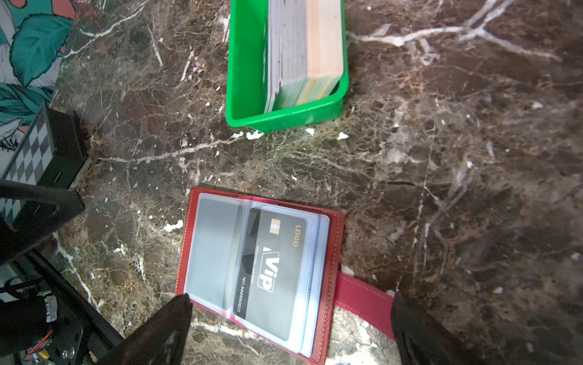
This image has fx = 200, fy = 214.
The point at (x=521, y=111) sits 121 millimeters from the camera.
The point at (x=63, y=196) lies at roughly 150 millimeters from the camera.
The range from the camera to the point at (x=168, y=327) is 75 millimeters.
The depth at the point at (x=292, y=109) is 139 millimeters.
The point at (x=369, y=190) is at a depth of 150 millimeters.
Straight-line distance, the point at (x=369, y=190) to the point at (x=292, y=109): 77 millimeters.
